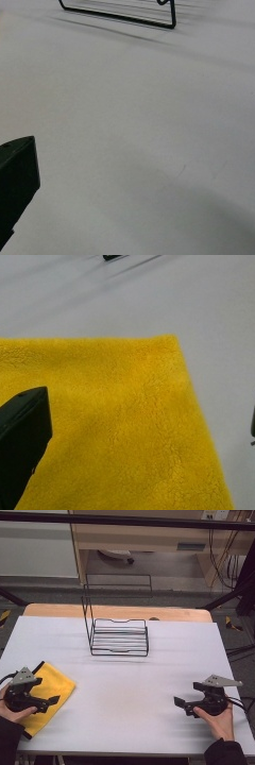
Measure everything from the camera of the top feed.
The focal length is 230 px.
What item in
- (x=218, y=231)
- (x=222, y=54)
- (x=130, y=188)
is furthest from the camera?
(x=222, y=54)

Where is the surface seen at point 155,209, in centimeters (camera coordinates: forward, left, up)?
(13.5, -1.7, -4.8)

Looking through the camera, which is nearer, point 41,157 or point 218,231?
point 218,231

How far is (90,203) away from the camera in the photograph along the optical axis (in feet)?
0.48

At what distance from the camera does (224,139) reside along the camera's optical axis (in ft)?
0.50

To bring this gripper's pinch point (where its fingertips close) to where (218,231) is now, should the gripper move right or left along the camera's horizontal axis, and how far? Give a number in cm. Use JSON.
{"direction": "right", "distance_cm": 3.9}

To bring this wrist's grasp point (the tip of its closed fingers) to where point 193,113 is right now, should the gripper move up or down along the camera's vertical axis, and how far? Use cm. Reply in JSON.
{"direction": "up", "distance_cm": 1.9}

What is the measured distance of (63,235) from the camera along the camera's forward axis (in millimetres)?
138

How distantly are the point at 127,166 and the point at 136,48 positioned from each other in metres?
0.14

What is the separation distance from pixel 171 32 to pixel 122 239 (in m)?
0.21

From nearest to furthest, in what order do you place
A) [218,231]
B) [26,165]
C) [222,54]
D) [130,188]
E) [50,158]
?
[26,165]
[218,231]
[130,188]
[50,158]
[222,54]

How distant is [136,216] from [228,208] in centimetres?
5.1

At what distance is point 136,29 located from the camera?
10.55 inches

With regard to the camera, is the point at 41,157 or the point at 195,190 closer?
the point at 195,190

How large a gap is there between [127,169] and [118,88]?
0.275 feet

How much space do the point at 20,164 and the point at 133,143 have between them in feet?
0.32

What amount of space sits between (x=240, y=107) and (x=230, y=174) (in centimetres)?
5.5

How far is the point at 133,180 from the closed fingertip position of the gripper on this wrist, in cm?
4.6

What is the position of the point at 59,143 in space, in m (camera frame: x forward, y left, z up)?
(0.184, 0.055, -0.013)

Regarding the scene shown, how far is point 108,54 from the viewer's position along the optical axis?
0.25 m

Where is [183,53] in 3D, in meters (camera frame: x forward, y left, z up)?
(0.220, -0.053, 0.071)

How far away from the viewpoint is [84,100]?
0.690 feet

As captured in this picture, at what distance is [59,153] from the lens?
0.18 metres

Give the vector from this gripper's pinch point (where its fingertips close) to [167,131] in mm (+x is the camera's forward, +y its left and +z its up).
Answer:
(56, -20, 6)

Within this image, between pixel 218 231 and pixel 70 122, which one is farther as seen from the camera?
pixel 70 122

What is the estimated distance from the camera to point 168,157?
154 millimetres

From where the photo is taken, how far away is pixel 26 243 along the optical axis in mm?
139
